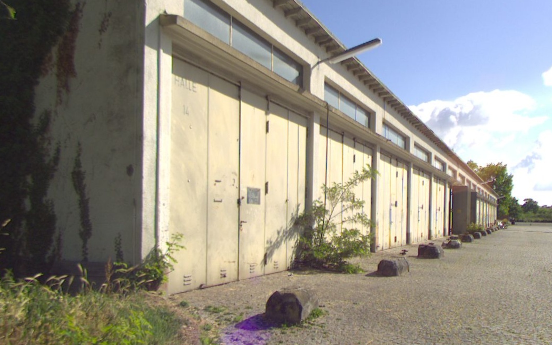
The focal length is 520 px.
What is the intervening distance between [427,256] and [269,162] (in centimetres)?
783

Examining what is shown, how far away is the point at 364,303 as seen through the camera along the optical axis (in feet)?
25.0

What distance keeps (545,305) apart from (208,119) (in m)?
6.21

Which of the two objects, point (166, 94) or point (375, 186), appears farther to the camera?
point (375, 186)

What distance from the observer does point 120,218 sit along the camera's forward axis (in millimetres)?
7471

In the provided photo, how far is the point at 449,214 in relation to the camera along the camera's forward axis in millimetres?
36170

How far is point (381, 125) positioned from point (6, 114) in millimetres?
13194

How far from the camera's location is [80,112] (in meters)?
7.89

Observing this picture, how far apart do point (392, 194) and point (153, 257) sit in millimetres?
14867

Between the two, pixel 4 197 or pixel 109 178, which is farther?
pixel 4 197

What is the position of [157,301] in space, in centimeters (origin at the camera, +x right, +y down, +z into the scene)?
(-153, 162, 685)

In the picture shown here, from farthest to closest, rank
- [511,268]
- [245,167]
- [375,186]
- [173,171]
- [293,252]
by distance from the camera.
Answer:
[375,186]
[511,268]
[293,252]
[245,167]
[173,171]

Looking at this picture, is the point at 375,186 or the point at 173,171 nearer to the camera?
the point at 173,171

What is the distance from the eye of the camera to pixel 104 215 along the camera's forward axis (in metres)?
7.60

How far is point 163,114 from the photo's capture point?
778 centimetres

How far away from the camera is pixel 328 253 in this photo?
1265 centimetres

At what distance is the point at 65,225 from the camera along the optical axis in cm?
791

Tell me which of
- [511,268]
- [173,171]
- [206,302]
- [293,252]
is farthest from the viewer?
[511,268]

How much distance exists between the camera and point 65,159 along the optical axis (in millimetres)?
7987

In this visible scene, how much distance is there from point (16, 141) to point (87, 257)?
2.09 metres

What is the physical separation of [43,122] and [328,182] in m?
7.90

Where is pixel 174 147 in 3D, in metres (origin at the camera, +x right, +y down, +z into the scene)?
(-1.54, -0.35, 8.20)

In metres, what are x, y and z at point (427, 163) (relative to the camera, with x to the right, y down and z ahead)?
(7.75, -0.48, 26.32)
